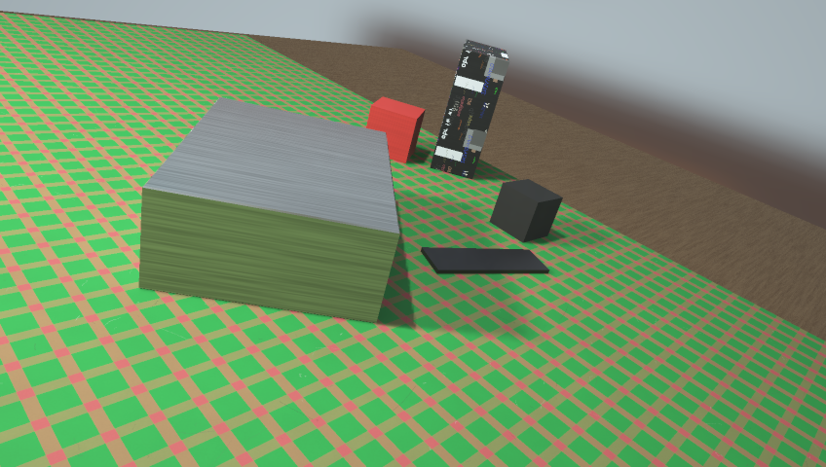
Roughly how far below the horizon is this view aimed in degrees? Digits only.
26

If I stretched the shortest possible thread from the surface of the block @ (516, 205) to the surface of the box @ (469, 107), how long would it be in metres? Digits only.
0.09

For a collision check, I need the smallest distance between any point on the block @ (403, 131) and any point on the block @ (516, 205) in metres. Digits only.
0.13

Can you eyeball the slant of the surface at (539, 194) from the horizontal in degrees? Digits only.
0

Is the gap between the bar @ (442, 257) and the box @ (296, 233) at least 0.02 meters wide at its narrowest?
Yes.

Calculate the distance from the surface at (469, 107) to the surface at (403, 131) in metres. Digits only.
0.07

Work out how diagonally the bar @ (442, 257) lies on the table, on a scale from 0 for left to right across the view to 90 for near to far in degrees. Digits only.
22

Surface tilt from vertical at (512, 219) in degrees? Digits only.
0

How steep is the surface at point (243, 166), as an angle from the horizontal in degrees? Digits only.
0

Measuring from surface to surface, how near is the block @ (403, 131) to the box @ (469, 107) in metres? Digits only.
0.02

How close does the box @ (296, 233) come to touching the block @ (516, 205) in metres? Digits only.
0.12

